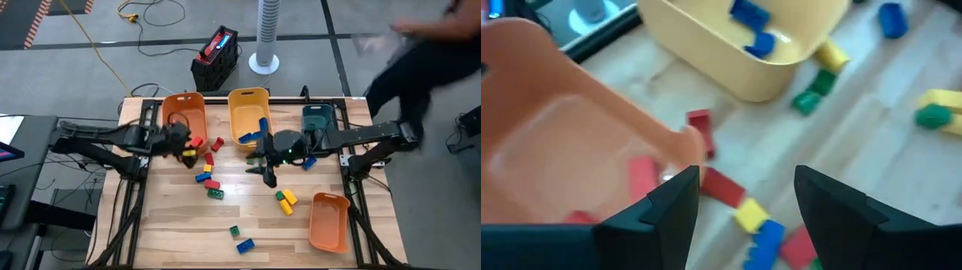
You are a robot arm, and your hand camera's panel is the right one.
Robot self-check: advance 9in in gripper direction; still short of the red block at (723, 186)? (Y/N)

N

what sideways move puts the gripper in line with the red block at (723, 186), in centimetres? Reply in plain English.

The horizontal offset in the image from the tool tip to the red block at (723, 186) is 1.1cm left.

